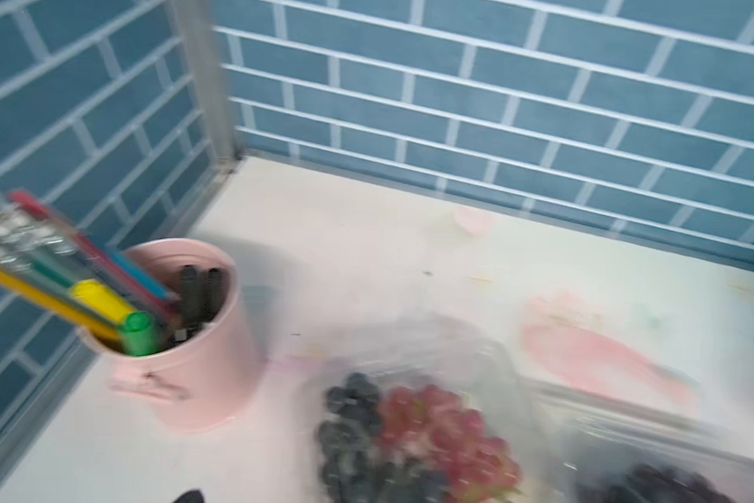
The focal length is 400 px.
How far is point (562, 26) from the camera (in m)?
0.37
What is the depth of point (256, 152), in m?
0.53
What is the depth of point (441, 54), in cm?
40.4
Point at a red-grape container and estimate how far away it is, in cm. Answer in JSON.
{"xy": [378, 438], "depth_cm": 31.0}
